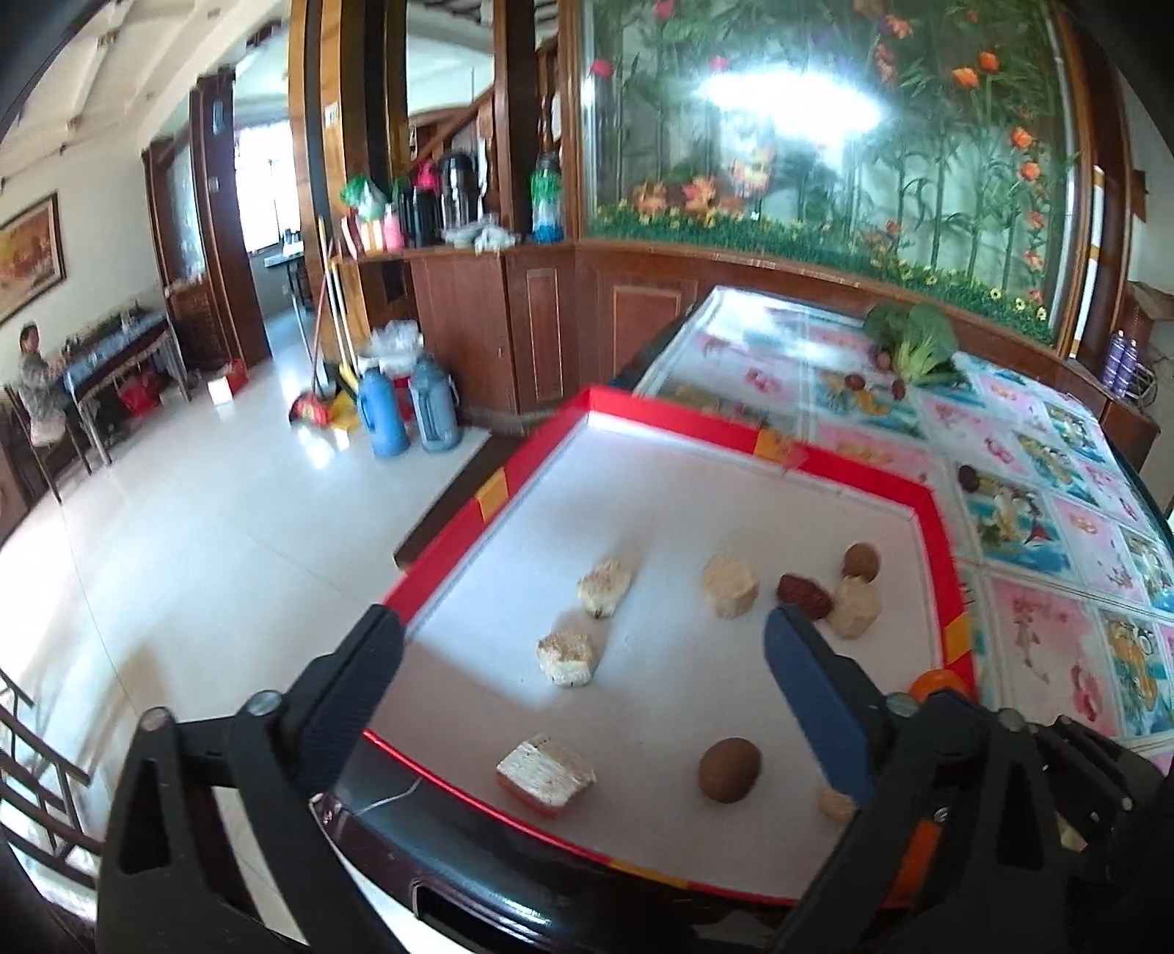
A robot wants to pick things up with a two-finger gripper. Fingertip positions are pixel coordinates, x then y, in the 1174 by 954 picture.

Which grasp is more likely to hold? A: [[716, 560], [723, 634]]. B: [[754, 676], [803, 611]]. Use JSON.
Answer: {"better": "A", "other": "misses"}

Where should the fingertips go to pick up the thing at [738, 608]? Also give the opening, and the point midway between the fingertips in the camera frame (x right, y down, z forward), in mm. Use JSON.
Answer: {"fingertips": [[725, 553], [728, 646]], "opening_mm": 57, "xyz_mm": [69, 53, 204]}

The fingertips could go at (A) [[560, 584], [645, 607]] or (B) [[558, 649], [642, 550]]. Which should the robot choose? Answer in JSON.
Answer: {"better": "A", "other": "blocked"}

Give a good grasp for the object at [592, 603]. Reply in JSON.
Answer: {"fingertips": [[575, 569], [635, 622]]}

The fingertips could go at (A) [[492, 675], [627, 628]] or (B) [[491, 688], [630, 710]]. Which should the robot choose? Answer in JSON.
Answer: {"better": "A", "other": "misses"}

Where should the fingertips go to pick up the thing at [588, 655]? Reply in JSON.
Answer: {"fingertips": [[567, 622], [568, 706]]}

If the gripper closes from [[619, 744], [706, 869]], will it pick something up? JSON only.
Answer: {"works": false, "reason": "misses"}

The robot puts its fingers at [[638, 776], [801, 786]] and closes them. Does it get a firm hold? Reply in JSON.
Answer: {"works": true}

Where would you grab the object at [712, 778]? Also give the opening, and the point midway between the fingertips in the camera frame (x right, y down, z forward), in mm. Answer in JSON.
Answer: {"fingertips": [[685, 735], [762, 817]], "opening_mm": 46, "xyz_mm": [52, 108, 135]}

